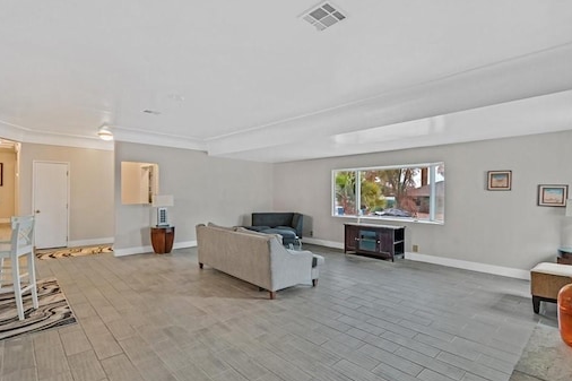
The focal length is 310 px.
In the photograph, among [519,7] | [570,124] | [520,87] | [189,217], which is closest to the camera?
[519,7]

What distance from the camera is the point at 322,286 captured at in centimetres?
456

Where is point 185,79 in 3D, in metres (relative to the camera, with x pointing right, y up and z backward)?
(-1.15, 1.27, -3.58)

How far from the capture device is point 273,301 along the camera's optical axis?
393 centimetres

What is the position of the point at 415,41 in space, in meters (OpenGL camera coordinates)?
(1.10, 1.26, -2.65)

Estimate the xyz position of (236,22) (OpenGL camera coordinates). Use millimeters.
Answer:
(-381, 1302, -2421)

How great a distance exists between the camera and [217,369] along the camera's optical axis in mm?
2442

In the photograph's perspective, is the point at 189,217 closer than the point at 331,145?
No

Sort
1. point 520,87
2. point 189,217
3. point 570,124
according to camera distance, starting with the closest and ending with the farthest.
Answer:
point 520,87
point 570,124
point 189,217

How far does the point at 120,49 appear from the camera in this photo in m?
2.85

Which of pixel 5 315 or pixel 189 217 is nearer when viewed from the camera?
pixel 5 315

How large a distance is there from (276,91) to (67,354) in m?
3.43

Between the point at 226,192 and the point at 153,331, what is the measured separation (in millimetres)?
5506

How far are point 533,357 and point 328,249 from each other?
5.93 meters

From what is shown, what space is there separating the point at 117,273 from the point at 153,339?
2.80 meters

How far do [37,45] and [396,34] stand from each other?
3.14 m

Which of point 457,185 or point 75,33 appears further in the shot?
point 457,185

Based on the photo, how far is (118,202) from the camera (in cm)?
662

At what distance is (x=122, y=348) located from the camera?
2.74 meters

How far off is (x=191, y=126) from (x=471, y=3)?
492 cm

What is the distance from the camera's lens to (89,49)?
2.85 m

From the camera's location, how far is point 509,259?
5128 mm

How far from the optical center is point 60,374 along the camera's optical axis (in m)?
2.35
